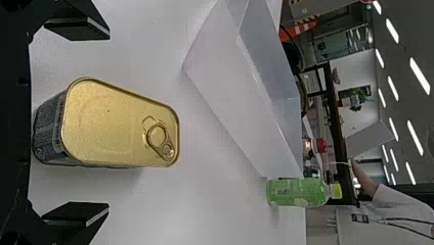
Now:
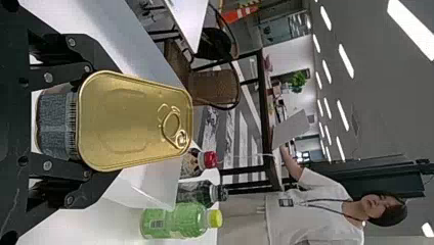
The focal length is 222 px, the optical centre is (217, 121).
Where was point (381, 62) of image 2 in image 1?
out of view
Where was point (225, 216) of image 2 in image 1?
hidden
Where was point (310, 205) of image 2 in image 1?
[390, 224]
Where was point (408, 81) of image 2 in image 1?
out of view
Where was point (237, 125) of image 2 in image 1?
hidden
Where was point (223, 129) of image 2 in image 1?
hidden
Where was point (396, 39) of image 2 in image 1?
out of view
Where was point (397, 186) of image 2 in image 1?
out of view
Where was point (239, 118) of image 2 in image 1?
hidden
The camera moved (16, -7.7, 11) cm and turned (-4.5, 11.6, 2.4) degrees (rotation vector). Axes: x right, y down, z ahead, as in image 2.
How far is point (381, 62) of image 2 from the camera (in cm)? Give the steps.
Same point in image 1: out of view, so can't triangulate
Depth by eye: about 383.3 cm
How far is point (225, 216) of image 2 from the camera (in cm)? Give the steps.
Same point in image 1: hidden, so can't triangulate
Depth by eye: about 147.6 cm
